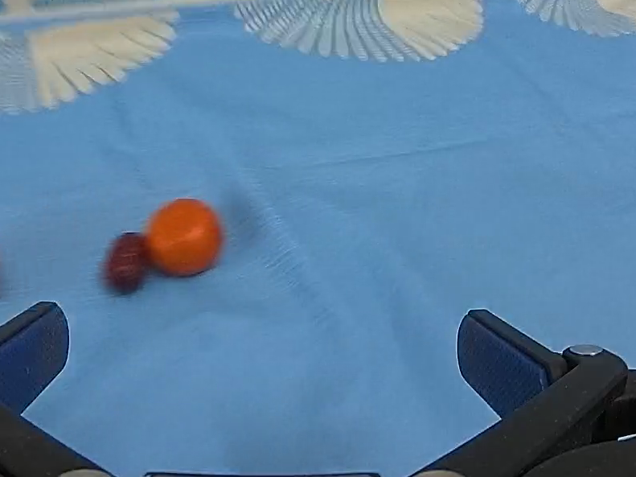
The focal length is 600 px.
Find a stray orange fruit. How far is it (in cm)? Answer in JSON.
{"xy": [186, 235], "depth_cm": 27.8}
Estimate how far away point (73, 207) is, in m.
0.320
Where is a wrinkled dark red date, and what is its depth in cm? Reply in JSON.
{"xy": [128, 257], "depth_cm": 27.7}
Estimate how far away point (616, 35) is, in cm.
53.7
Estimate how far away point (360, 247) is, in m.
0.300
